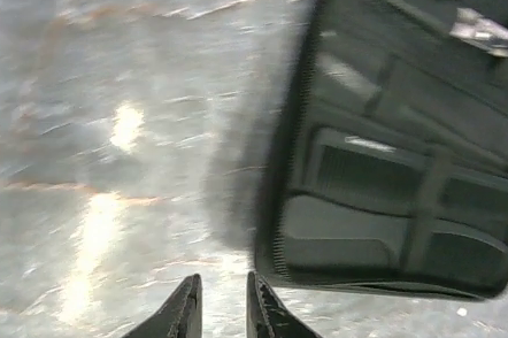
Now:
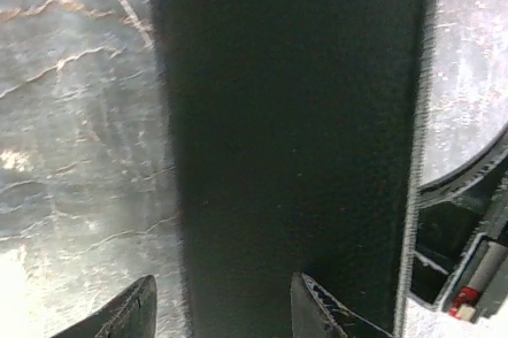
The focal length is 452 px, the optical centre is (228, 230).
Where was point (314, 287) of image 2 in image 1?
on the gripper
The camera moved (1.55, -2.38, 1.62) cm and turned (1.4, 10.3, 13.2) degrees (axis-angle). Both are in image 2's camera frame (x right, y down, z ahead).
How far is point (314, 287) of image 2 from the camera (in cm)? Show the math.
In image 1: it moves with the camera, so can't triangulate
Depth by eye ≈ 13.2 cm
